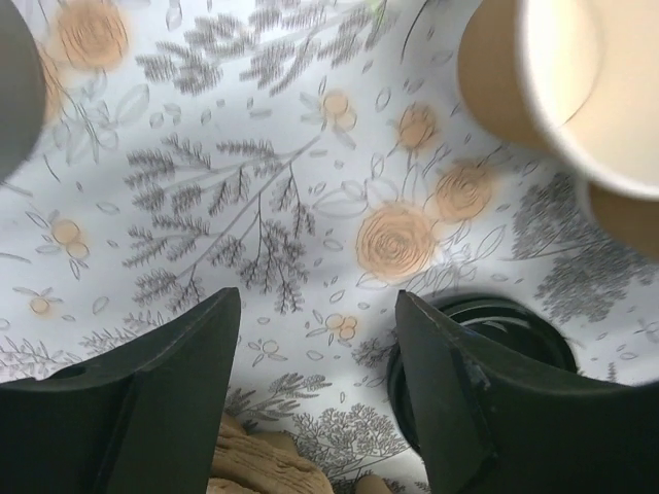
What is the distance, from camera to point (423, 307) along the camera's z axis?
122 mm

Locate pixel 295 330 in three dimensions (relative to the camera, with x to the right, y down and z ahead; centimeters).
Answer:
(-1.4, 4.2, 21.3)

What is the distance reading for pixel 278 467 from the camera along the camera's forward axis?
6.88 inches

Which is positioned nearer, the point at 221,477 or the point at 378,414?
the point at 221,477

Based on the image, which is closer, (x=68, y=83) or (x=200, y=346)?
(x=200, y=346)

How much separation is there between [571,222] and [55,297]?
0.860ft

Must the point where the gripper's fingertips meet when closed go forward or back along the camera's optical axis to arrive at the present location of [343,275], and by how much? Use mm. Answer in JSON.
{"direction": "forward", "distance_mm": 55}

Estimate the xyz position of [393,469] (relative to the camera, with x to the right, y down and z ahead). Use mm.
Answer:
(45, 135, 247)

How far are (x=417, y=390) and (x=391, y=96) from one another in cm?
12.5

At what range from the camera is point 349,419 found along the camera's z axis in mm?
233

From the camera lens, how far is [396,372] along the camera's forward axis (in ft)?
0.679

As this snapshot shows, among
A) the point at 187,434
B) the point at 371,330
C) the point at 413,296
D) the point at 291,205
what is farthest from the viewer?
the point at 371,330

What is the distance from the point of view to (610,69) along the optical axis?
6.55 inches

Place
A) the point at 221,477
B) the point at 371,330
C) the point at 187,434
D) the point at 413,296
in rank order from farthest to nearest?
the point at 371,330 → the point at 221,477 → the point at 413,296 → the point at 187,434

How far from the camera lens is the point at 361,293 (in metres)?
0.208

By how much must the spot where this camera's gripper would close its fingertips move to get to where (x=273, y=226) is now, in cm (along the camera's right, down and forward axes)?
(-2.2, -2.9, 4.5)

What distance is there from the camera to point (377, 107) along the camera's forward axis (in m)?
0.180

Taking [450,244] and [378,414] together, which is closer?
[450,244]

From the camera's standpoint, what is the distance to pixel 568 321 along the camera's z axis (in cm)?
22.1

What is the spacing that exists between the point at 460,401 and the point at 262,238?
5.16 inches

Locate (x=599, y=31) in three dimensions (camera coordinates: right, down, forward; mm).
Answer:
(116, -92, 167)

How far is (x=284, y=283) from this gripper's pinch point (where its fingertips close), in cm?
5.7

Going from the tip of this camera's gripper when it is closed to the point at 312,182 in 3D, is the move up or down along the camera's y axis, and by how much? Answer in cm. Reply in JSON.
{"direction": "up", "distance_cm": 5.0}

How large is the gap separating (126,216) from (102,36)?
7.6 centimetres

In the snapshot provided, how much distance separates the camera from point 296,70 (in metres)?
0.173

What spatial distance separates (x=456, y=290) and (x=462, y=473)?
13.7cm

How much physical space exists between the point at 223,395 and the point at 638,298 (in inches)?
8.85
